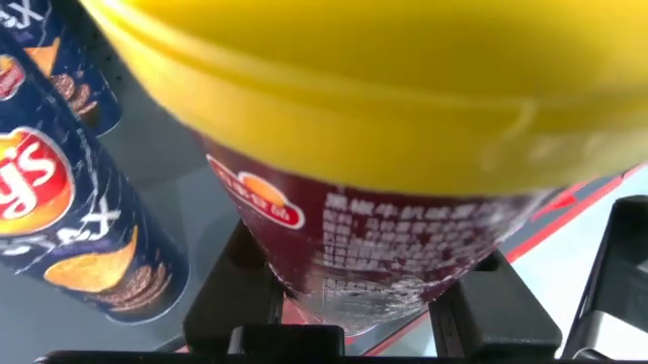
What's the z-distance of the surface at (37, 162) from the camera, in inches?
4.2
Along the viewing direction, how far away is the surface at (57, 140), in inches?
4.4
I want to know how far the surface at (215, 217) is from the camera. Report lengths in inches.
11.1
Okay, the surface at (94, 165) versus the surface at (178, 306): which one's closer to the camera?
surface at (94, 165)
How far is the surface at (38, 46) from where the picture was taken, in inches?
10.2
